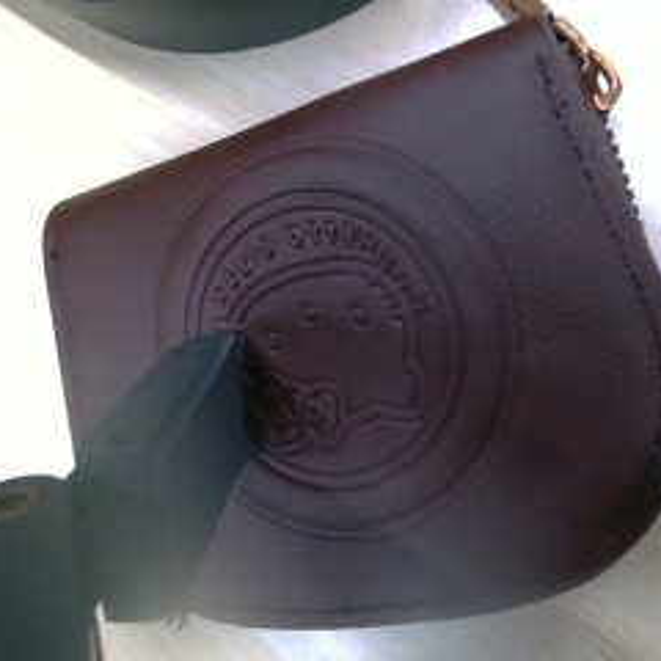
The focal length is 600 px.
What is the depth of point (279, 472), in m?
0.100
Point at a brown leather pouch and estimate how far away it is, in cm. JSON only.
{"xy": [400, 229], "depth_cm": 8.9}
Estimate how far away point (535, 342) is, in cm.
8.6
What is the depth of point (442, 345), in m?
0.090
